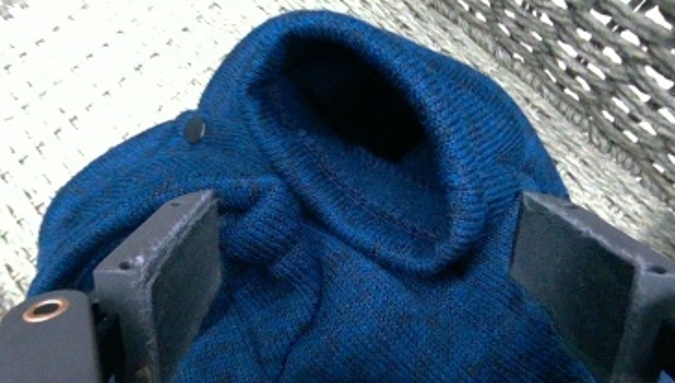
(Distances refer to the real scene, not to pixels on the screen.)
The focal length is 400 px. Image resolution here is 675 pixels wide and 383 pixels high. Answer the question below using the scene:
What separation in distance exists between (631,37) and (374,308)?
11.7 cm

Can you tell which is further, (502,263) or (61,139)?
(61,139)

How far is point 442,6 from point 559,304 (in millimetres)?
153

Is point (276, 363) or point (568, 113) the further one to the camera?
point (568, 113)

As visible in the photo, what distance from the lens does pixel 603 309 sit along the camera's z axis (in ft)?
0.235

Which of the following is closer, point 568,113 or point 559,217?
point 559,217

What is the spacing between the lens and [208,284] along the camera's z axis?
90 millimetres

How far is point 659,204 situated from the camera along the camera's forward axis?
16.5 cm

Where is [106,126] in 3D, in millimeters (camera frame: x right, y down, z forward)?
(-116, -33, 199)

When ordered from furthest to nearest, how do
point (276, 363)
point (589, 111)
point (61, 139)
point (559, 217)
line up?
1. point (61, 139)
2. point (589, 111)
3. point (276, 363)
4. point (559, 217)

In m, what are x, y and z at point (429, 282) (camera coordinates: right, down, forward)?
(0.023, 0.023, 0.102)

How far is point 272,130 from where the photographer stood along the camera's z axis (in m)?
0.114

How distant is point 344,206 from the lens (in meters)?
0.112

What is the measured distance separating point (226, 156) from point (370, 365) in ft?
0.246

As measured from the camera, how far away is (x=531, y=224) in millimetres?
91

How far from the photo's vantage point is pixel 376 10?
0.639 ft

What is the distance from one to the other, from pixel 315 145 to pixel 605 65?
0.106 m

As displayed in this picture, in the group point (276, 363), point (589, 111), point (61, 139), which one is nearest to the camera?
point (276, 363)

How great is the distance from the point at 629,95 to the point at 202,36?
188 millimetres

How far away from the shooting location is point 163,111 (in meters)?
0.197

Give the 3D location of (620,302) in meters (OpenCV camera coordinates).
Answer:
(0.048, 0.019, 0.068)

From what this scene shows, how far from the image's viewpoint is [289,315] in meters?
0.107
